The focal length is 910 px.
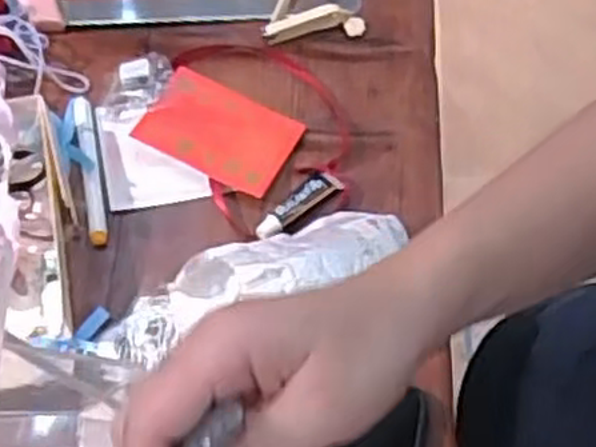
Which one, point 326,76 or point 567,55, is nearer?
point 326,76

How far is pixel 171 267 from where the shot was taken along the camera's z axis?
0.661m

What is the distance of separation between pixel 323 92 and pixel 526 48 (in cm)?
121.9

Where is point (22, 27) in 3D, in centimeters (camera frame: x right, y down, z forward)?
(-22.2, -15.8, 73.0)

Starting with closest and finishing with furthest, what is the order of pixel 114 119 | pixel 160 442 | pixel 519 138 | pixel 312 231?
pixel 160 442 < pixel 312 231 < pixel 114 119 < pixel 519 138

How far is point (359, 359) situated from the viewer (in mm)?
314

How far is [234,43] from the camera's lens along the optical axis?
759mm

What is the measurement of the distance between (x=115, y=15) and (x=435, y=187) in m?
0.304

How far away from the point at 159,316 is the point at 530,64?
1385mm

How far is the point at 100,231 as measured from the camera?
67.3 centimetres

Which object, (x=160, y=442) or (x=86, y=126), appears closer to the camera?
(x=160, y=442)

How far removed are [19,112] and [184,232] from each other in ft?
0.509

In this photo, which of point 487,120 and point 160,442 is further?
point 487,120

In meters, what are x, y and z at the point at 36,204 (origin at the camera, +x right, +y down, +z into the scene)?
(-0.194, -0.014, 0.678)

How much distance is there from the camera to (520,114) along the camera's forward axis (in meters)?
1.782

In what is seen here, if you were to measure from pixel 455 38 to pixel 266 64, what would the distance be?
1.170 metres

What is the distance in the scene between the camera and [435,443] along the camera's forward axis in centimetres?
59.6

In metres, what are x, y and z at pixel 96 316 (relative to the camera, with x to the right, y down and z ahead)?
(-0.142, 0.066, 0.645)

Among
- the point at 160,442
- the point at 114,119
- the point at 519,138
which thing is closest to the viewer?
the point at 160,442

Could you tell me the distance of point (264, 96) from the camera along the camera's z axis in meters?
0.742

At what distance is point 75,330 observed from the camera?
0.635 metres

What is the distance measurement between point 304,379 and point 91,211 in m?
0.408

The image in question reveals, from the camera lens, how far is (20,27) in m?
0.728
